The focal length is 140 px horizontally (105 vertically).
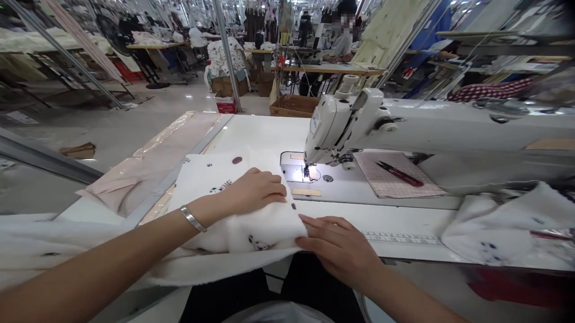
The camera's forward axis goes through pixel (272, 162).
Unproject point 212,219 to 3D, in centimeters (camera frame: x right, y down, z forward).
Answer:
(-8.3, 10.5, 19.5)

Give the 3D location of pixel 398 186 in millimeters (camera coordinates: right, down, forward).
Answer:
(279, 69, 312)

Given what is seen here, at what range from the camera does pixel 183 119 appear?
51.9 centimetres

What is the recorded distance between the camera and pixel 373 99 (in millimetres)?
122

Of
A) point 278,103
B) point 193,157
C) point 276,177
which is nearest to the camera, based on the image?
point 276,177

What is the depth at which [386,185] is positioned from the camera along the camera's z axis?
31.6cm

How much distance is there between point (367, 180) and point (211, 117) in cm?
57.2

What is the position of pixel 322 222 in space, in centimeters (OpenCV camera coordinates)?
(7.8, 12.4, 22.1)

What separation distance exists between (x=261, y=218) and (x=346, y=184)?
0.709 ft

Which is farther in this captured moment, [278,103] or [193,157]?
[278,103]

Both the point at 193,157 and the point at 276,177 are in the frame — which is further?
the point at 193,157

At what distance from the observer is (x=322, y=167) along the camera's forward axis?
361 millimetres

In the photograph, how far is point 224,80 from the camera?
6.967 ft

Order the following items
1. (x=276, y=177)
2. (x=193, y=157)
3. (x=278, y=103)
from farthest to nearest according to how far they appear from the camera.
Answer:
(x=278, y=103) → (x=193, y=157) → (x=276, y=177)

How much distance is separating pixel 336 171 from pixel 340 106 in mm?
237

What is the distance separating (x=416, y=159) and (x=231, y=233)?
0.495 m

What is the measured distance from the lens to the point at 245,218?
241 mm

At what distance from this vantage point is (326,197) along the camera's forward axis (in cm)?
30.1

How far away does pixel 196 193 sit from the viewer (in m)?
0.298

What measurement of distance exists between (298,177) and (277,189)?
0.103m

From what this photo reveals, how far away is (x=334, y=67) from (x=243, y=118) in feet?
5.172

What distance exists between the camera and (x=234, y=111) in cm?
186.7

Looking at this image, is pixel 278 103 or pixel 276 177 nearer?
pixel 276 177
